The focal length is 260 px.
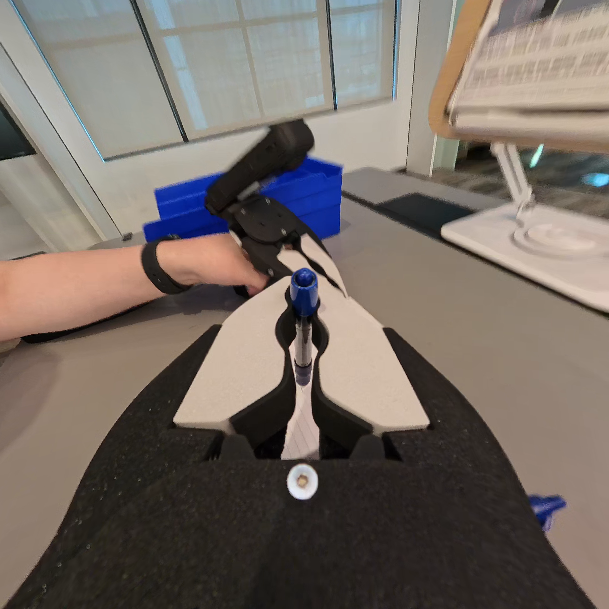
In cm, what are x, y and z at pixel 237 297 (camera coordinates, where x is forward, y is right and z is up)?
(34.0, -9.0, 1.0)

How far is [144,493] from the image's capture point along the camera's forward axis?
0.153 feet

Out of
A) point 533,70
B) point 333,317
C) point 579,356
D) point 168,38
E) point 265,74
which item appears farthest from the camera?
point 265,74

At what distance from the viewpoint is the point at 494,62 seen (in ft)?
0.850

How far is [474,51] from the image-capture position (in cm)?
27.6

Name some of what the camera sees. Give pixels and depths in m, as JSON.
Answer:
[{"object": "clipboard", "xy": [527, 66], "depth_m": 0.233}, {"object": "blue pen", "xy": [302, 349], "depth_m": 0.130}, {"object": "black wristband", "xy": [153, 268], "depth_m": 0.269}]

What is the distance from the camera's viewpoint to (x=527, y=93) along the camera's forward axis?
0.234 m

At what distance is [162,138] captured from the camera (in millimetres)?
2283

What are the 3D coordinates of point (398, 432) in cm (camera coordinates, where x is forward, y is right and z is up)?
(6.2, 2.3, -3.1)

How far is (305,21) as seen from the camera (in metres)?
2.238

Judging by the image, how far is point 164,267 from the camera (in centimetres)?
27.0

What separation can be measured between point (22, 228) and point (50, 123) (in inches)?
35.85

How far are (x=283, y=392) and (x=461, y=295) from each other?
0.272 meters

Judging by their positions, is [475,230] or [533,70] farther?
[475,230]

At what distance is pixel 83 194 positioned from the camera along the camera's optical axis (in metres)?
2.015

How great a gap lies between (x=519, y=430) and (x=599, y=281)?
8.10 inches

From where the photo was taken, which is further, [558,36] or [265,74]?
[265,74]

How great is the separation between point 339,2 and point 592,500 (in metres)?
3.496
